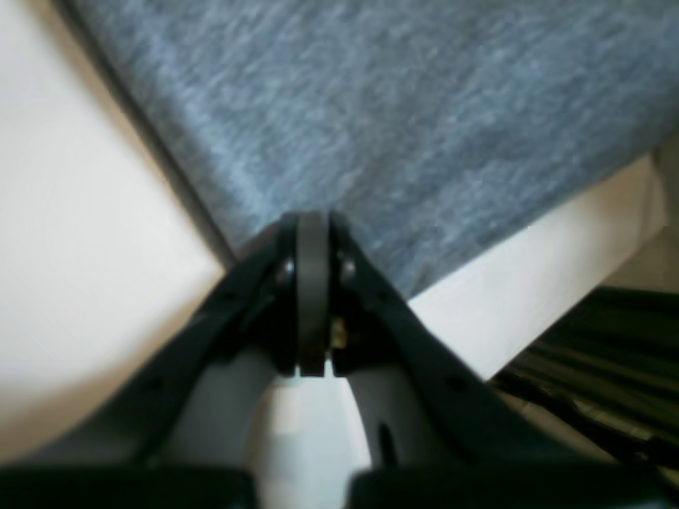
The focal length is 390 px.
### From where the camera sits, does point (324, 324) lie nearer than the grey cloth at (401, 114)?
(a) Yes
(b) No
a

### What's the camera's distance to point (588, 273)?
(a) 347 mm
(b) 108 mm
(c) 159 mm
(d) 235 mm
c

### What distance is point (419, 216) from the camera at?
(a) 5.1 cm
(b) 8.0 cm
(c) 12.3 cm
c

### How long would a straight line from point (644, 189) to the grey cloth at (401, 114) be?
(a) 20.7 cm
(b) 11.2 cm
b

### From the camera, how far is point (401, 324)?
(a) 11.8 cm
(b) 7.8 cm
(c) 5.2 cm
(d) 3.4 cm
b

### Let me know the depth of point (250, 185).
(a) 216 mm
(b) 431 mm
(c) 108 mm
c

